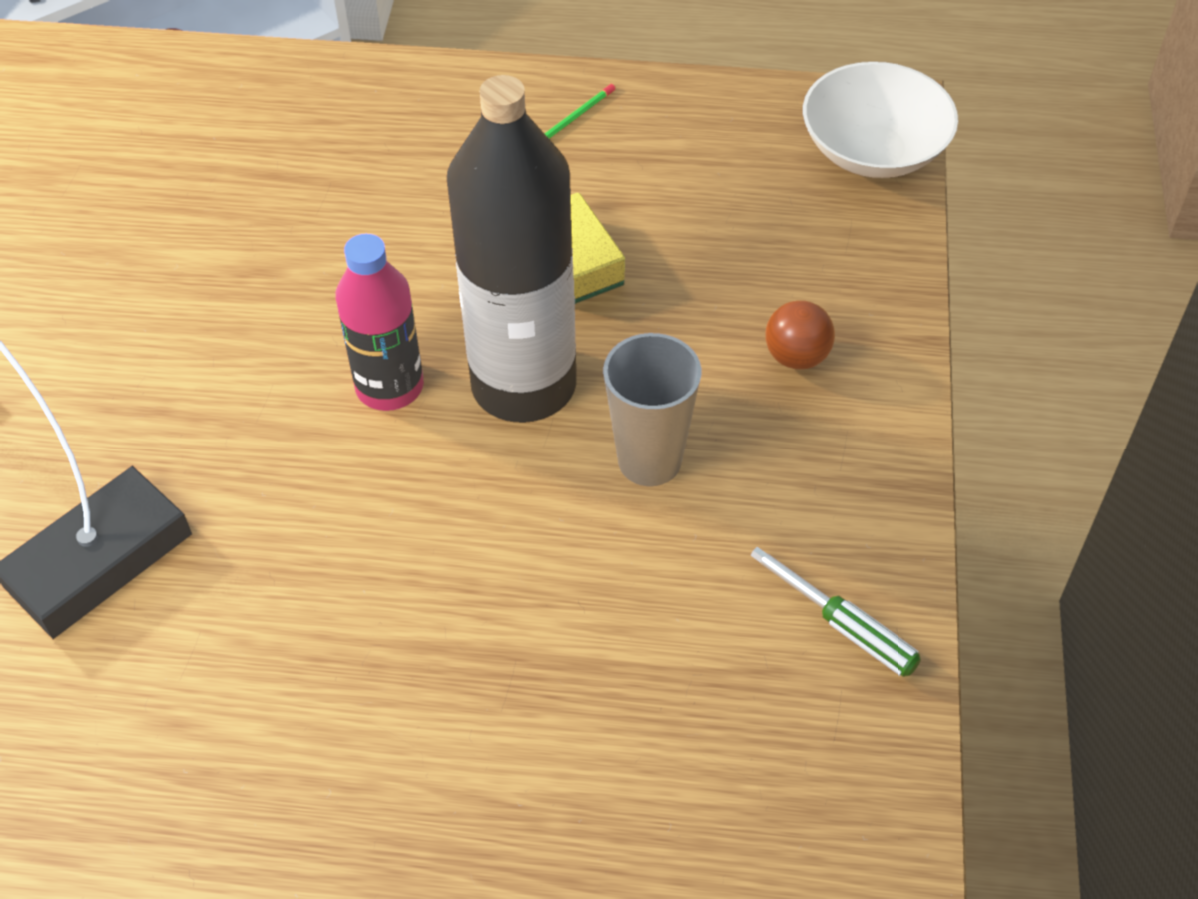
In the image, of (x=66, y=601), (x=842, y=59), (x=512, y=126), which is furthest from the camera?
(x=842, y=59)

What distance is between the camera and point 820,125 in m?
1.480

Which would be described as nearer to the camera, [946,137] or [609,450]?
[609,450]

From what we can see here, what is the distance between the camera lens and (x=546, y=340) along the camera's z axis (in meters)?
1.228

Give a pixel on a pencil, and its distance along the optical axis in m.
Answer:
(580, 110), 1.510 m

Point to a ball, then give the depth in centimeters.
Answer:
[800, 334], 128.8 centimeters

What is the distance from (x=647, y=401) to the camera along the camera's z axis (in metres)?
1.257

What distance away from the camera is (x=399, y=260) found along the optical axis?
1408 mm

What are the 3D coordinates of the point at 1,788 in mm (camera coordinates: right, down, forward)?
(-416, 236, 1116)

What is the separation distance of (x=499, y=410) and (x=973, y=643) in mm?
1163

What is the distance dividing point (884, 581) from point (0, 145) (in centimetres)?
91.2

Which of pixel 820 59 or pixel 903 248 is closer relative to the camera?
pixel 903 248

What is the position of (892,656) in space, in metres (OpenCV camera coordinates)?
(0.210, 0.149, 1.149)

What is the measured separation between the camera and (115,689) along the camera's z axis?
1161 mm

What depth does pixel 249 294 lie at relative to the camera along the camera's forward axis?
1.386m

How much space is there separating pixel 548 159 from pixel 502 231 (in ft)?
0.194

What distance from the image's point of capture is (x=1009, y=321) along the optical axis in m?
2.590

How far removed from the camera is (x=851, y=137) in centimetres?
149.0

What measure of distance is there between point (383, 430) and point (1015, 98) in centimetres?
195.6
